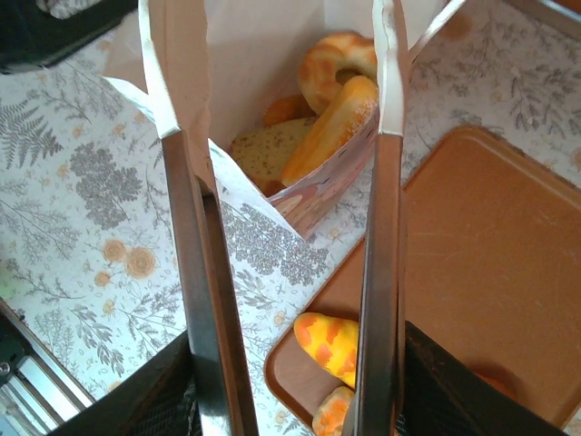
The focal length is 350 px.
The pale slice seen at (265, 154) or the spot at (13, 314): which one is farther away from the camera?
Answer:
The spot at (13, 314).
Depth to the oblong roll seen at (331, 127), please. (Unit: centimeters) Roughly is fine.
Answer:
Approx. 28 cm.
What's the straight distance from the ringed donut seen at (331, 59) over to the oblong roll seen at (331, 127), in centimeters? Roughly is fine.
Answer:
Approx. 11 cm.
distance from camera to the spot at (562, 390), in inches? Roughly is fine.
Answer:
Approx. 14 in.
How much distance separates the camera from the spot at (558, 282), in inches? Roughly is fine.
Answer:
Approx. 15 in.
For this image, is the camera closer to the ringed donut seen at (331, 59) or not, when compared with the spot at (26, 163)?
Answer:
Yes.
